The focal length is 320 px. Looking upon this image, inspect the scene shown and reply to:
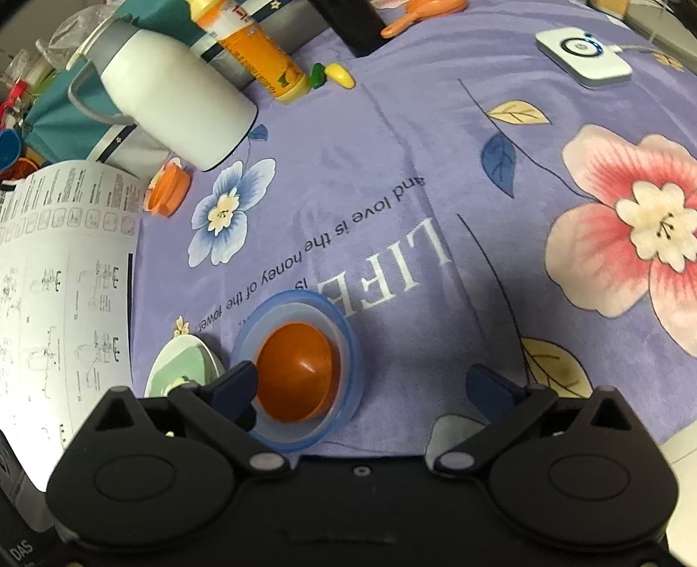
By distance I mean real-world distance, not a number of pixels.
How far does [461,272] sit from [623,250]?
108mm

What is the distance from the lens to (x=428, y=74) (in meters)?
0.282

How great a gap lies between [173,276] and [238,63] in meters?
0.366

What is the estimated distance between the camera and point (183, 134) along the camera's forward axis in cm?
39.0

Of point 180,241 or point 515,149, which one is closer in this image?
point 515,149

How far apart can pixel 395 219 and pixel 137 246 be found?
20.01 inches

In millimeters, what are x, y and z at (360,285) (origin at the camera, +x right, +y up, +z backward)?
(0, 2, -238)

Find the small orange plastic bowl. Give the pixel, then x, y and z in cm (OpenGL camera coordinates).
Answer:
(296, 375), at (-3.9, -5.3, -19.0)

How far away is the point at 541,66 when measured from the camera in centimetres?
21.3

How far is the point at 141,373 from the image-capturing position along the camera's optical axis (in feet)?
1.266

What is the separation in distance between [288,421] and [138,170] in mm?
702

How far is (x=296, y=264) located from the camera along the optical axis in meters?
0.280

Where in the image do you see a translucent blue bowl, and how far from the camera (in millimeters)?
[349, 349], 181 millimeters

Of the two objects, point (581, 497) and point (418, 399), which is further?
point (418, 399)

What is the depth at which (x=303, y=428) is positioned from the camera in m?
0.179

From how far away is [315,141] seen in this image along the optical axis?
334 millimetres

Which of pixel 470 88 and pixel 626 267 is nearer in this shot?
pixel 626 267

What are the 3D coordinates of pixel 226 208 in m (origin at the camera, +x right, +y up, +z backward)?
(-0.173, 0.104, -0.385)

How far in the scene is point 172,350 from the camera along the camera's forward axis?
0.316 metres
